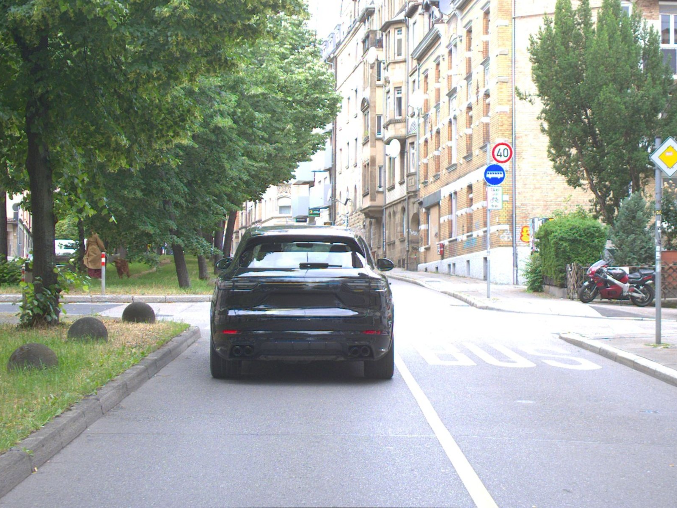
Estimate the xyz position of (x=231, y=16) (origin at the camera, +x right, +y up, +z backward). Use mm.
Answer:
(-1285, 2836, -17389)

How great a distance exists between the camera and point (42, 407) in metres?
11.2

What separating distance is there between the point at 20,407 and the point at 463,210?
53876 mm

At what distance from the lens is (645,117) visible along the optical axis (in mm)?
40727

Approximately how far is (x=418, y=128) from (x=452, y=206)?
10440 mm

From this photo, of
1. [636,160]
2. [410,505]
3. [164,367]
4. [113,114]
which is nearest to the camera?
[410,505]

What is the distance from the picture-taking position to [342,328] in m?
14.4

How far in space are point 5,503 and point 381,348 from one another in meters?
6.78

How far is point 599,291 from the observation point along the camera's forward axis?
122ft

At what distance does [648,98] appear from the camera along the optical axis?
40.3 metres

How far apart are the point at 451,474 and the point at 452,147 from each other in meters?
59.2

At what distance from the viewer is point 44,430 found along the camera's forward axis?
33.6ft

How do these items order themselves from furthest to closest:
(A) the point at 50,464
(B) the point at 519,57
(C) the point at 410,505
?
1. (B) the point at 519,57
2. (A) the point at 50,464
3. (C) the point at 410,505

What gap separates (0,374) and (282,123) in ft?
99.6

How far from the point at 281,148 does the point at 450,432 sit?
32.8 m

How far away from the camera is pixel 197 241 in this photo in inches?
1505

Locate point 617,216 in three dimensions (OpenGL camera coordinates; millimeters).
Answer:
(8282, 1085, -42977)

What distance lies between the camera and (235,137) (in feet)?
123

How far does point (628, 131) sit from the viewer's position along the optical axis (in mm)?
41339

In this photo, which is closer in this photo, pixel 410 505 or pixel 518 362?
pixel 410 505

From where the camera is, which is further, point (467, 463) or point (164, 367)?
point (164, 367)

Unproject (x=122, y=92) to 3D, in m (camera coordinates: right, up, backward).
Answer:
(-2.82, 2.10, -18.98)

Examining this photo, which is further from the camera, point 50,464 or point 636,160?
point 636,160
